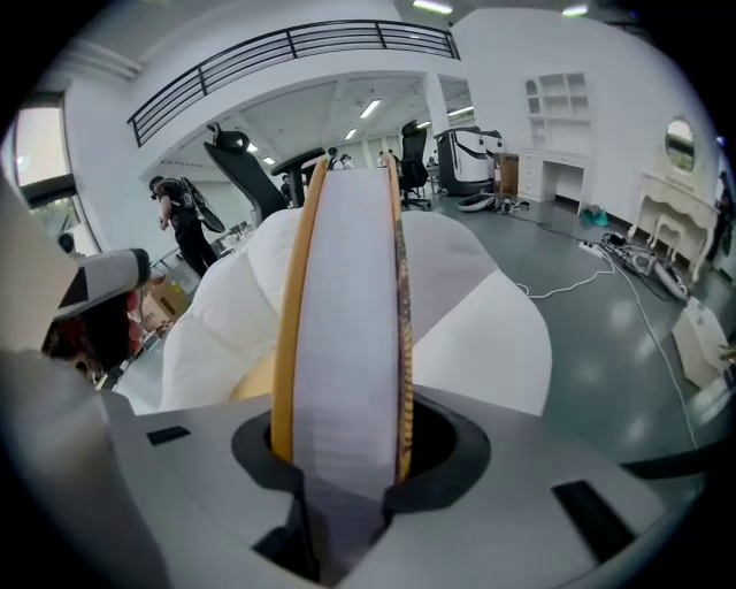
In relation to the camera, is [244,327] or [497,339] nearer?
[497,339]

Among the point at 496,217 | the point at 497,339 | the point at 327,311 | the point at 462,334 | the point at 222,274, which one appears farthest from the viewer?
the point at 496,217

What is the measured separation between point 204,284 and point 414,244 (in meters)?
0.58

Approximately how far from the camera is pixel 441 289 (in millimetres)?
303

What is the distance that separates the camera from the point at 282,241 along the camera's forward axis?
1.443 ft

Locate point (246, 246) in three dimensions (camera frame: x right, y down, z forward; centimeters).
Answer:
(-37.2, -16.3, 47.7)

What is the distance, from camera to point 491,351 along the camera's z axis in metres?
0.20

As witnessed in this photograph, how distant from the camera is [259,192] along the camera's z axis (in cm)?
78.1

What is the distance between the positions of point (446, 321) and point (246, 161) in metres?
1.31

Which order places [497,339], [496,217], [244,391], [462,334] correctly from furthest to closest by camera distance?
[496,217] > [244,391] > [462,334] > [497,339]

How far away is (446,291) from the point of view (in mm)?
299

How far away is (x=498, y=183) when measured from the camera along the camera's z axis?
2035mm

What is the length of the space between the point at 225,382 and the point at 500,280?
26.67 inches

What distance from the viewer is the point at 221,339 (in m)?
0.39

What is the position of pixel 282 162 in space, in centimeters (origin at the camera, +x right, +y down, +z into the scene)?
(-31.9, -52.8, 53.7)

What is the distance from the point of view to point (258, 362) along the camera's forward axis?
16.63 inches

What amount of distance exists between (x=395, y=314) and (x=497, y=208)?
222.9cm

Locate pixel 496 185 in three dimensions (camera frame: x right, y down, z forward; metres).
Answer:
(2.109, -1.800, 2.091)

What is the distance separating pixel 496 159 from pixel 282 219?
328.6cm

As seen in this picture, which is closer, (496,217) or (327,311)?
(327,311)

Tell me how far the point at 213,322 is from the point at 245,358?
134 mm

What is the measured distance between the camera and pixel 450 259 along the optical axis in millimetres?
295

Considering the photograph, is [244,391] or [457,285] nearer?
[457,285]
